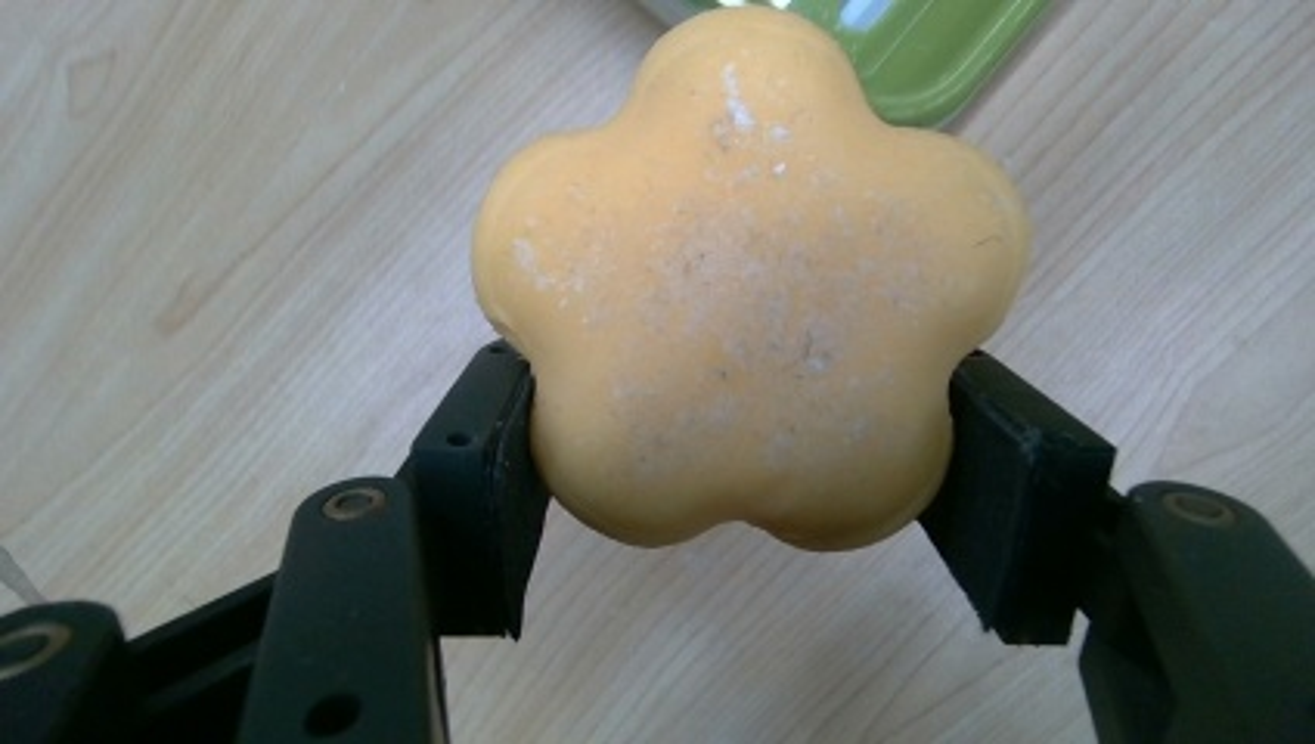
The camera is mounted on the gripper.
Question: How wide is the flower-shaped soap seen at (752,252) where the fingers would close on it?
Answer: Maybe 6.4 centimetres.

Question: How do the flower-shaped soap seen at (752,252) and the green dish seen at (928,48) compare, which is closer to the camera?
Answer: the flower-shaped soap

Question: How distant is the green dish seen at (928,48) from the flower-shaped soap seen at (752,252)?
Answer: Looks like 9.8 centimetres.

